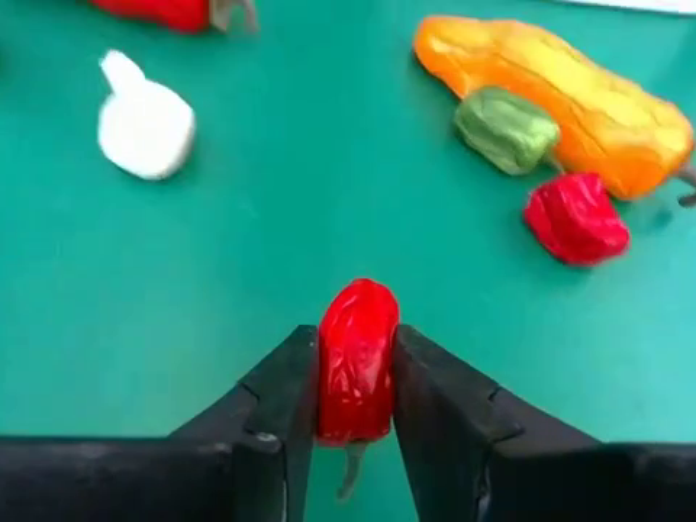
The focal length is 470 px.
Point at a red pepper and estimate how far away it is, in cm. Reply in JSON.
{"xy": [573, 218], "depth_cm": 16.1}
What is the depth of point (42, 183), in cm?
16.5
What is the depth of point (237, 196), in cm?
17.2
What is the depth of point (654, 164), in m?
0.171
